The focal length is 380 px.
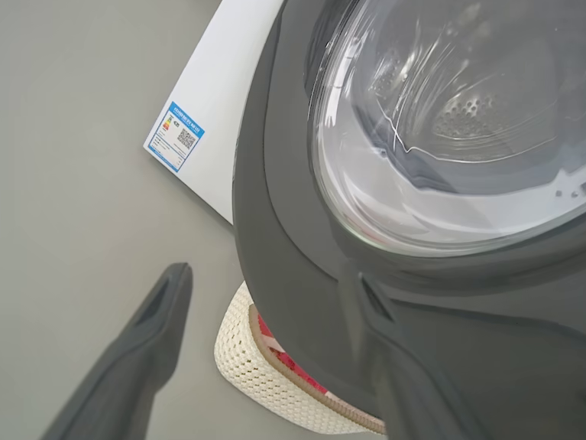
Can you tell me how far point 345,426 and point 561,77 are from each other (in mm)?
497

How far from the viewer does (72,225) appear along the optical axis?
0.494 m

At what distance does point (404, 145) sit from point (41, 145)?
0.538 metres

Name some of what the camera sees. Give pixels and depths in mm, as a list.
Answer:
- blue sticker (173, 137): 611 mm

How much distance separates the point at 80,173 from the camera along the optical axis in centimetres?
54.6

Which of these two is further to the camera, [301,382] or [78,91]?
[78,91]

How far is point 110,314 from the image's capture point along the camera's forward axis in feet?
1.529

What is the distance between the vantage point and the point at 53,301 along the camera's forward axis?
429mm

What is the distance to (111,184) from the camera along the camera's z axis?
57.4cm

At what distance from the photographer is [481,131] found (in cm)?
50.5

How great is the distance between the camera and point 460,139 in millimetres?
519

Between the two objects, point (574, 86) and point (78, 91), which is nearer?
point (574, 86)

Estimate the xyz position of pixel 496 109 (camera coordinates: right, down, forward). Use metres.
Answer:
(0.259, -0.141, 0.488)

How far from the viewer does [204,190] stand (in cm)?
65.6

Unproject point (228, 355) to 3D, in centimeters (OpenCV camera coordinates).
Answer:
(-8.5, 17.6, 48.4)

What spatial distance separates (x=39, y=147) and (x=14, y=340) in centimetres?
28.9

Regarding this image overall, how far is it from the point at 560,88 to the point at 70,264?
2.110ft

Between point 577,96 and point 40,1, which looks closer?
point 577,96
